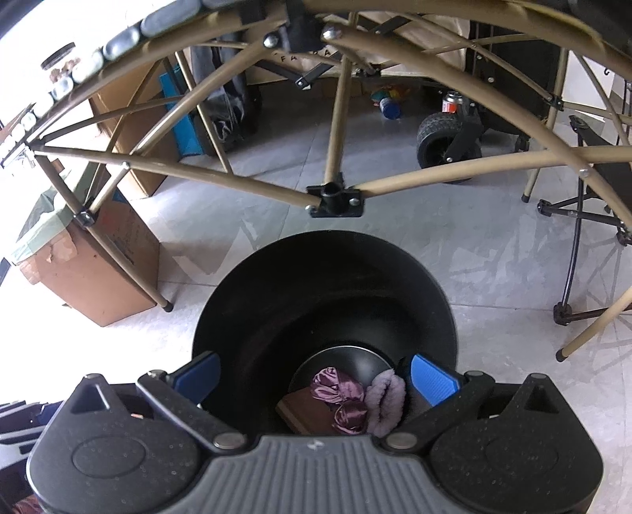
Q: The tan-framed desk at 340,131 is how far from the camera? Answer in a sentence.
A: By my estimate, the tan-framed desk at 340,131 is 26.6 cm from the camera.
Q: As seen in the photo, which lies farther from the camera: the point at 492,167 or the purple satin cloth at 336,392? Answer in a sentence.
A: In terms of distance to the camera, between the point at 492,167 and the purple satin cloth at 336,392 the larger belongs to the purple satin cloth at 336,392.
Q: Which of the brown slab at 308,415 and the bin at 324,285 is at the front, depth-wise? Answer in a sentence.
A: Between the brown slab at 308,415 and the bin at 324,285, the one more in the foreground is the bin.
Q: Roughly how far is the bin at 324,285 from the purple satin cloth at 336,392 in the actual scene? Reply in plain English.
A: Straight-line distance, the bin at 324,285 to the purple satin cloth at 336,392: 17.2 cm.
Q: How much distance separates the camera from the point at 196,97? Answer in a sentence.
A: By my estimate, the point at 196,97 is 17.9 cm from the camera.
